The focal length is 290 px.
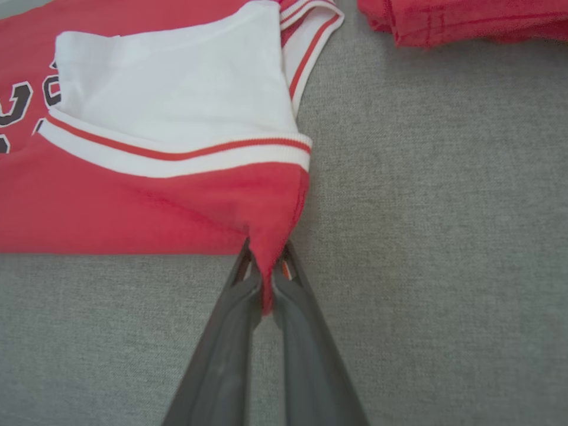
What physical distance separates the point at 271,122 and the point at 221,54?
0.176 ft

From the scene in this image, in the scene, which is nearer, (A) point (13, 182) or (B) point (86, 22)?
(A) point (13, 182)

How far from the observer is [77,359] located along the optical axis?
13.5cm

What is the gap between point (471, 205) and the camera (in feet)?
0.38

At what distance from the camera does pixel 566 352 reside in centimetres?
9.8

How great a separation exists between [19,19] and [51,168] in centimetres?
16.0

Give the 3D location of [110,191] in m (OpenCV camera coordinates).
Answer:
(-0.088, -0.011, 0.145)

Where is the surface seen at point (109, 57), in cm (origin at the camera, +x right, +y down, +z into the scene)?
(-10.4, -9.3, 16.7)

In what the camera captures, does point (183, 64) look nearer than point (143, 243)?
No

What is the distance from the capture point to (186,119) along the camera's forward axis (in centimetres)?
14.4

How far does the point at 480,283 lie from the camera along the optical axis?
107 millimetres

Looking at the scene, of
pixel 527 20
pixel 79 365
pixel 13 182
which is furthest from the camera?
pixel 13 182

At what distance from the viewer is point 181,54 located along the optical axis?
0.16m

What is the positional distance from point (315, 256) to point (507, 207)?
0.255 feet

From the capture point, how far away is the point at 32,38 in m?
0.20

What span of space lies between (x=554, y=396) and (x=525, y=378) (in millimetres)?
11

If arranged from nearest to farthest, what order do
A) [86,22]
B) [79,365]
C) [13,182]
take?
[79,365], [13,182], [86,22]

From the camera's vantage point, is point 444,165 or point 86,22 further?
point 86,22

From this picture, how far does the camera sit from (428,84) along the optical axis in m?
0.14

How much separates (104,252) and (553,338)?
7.57 inches

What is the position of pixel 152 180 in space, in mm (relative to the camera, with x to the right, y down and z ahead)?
(-61, -15, 132)

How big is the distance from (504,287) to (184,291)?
0.13 m

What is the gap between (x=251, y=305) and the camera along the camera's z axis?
75 mm
